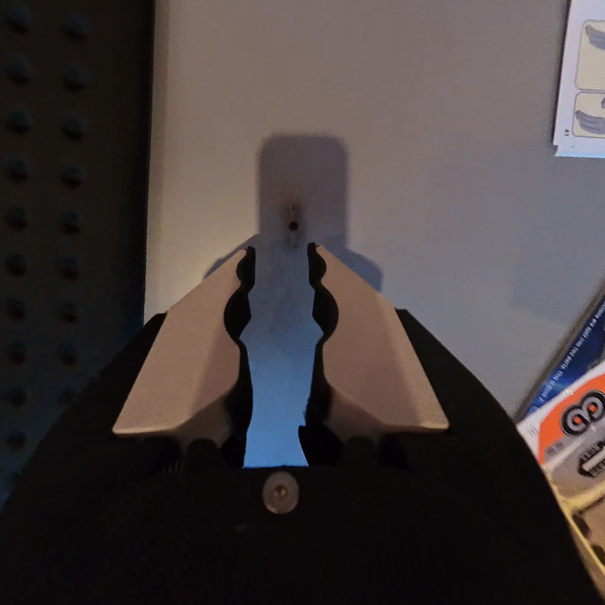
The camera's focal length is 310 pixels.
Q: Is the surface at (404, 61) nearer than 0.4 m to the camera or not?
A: Yep.
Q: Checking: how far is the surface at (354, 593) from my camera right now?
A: About 44 mm.
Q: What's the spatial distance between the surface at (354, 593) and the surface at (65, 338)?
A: About 160 mm.
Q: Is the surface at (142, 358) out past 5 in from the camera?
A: Nope.
